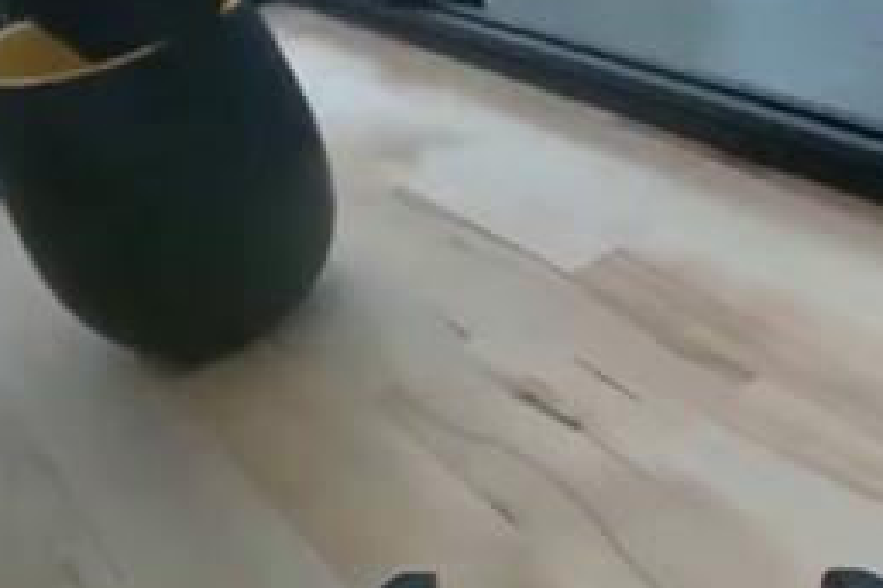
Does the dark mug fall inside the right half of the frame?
No
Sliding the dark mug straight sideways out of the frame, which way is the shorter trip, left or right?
Left
